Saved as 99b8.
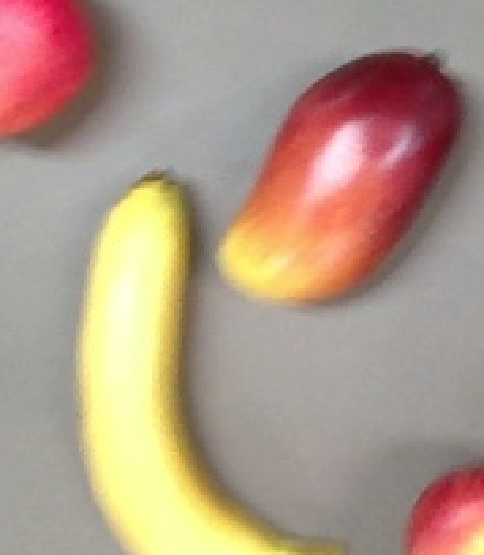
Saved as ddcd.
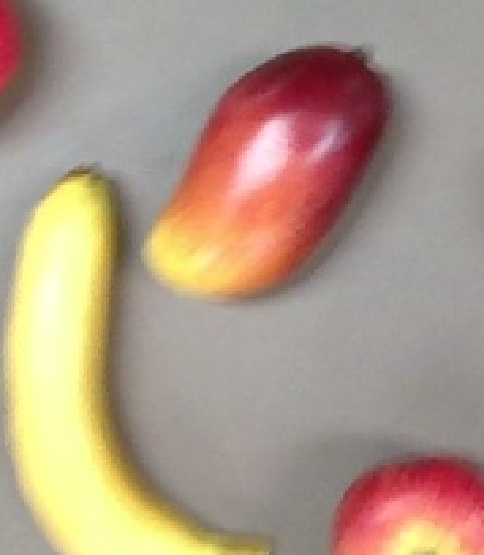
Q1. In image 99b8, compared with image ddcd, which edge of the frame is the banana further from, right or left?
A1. left

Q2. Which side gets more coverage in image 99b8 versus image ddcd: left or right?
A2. left

